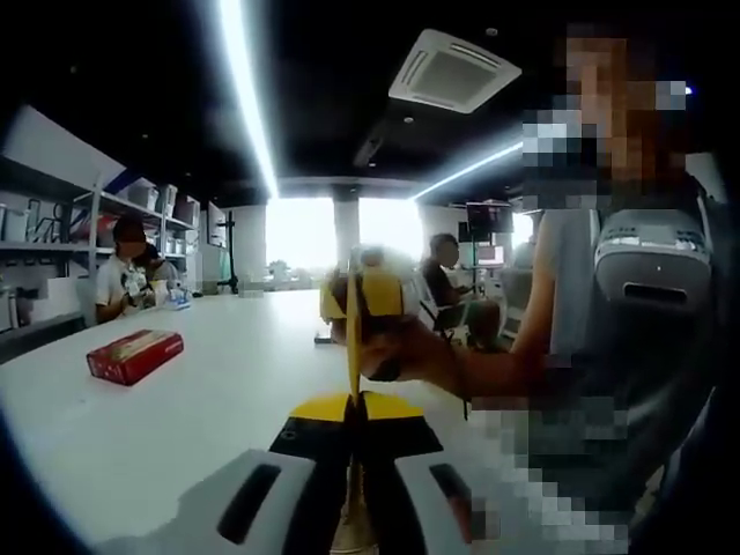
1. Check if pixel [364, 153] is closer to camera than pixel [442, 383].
no
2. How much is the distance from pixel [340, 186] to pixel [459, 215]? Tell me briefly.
2.91 metres or so.
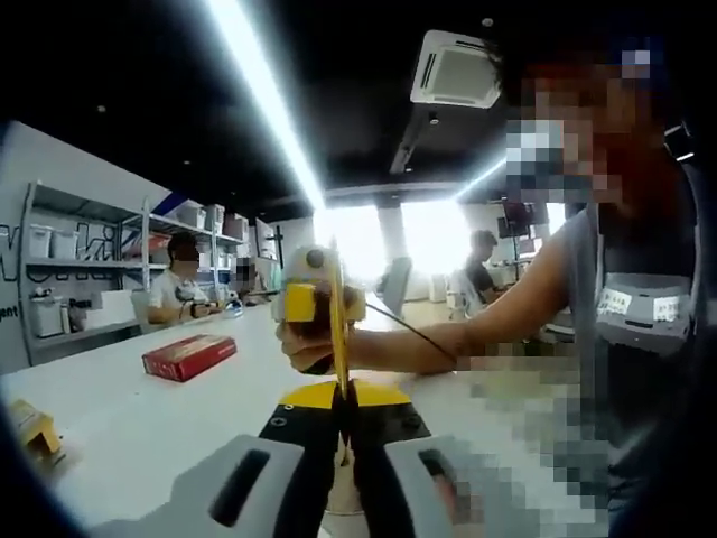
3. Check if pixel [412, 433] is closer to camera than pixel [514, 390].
yes
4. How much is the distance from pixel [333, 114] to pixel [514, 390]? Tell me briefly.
3.04 metres or so.
